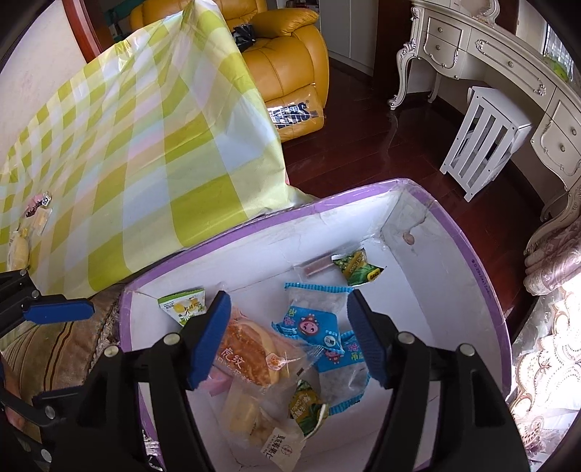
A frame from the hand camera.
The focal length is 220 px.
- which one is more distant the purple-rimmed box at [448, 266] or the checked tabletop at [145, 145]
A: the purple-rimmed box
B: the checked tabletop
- B: the checked tabletop
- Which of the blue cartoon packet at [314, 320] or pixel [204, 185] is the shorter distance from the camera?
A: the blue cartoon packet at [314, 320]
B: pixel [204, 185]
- B: pixel [204, 185]
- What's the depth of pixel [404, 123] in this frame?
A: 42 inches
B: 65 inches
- A: 42 inches
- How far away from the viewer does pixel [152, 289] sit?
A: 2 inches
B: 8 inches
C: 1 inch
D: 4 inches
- B: 8 inches
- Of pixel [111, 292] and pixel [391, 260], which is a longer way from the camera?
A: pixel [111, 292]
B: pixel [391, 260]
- B: pixel [391, 260]
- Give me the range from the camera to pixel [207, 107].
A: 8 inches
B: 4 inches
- A: 8 inches
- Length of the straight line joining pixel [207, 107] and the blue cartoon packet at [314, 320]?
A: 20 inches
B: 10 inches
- B: 10 inches
